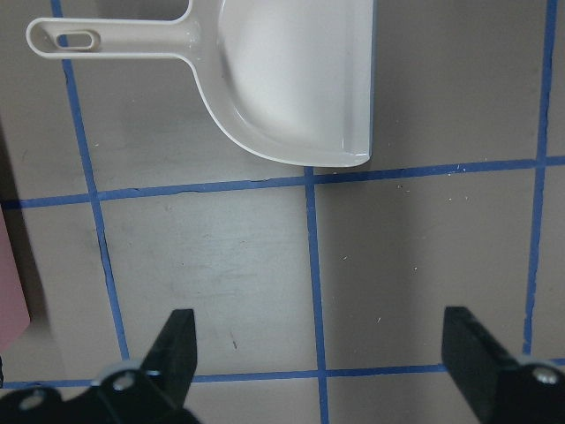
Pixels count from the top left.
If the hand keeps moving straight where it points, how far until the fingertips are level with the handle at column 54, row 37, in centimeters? The handle at column 54, row 37 is 20.6 centimeters ahead.
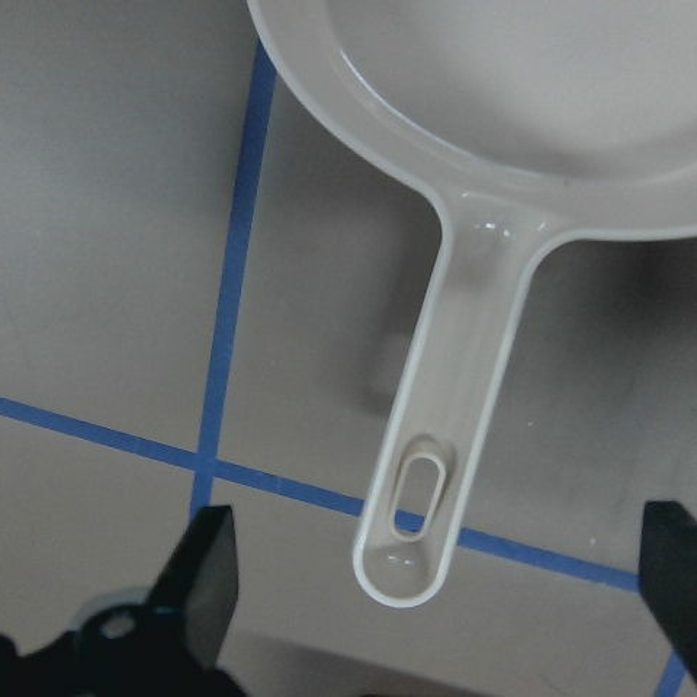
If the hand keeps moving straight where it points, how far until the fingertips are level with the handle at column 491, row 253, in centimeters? The handle at column 491, row 253 is 7.0 centimeters ahead.
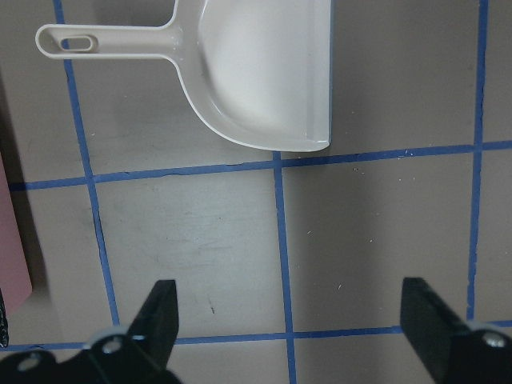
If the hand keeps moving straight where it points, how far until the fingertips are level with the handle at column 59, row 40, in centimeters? The handle at column 59, row 40 is 22.5 centimeters ahead.
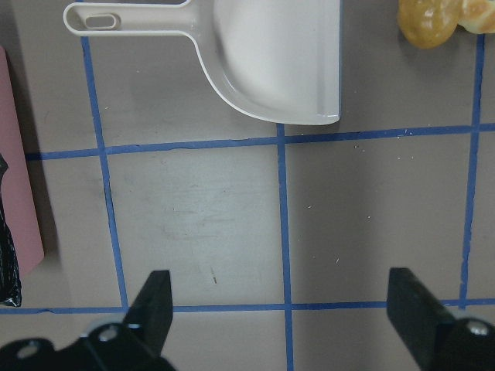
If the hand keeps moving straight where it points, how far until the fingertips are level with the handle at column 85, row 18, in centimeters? The handle at column 85, row 18 is 24.4 centimeters ahead.
